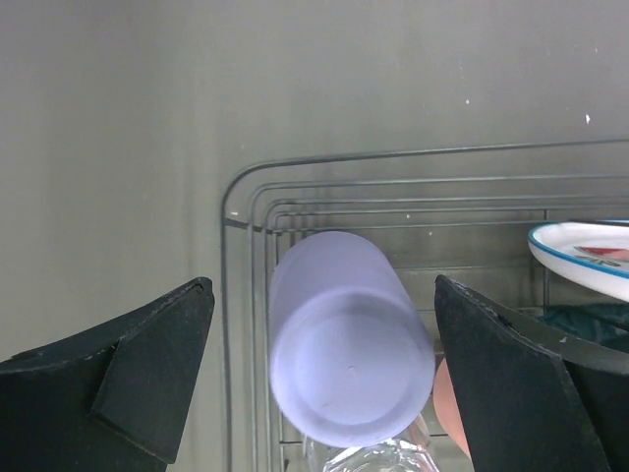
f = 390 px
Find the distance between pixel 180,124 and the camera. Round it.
29 centimetres

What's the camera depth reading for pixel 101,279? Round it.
29 centimetres

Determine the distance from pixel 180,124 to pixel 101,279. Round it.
13 centimetres

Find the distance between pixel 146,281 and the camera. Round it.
29 centimetres

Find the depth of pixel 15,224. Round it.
29 centimetres

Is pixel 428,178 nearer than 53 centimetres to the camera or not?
yes

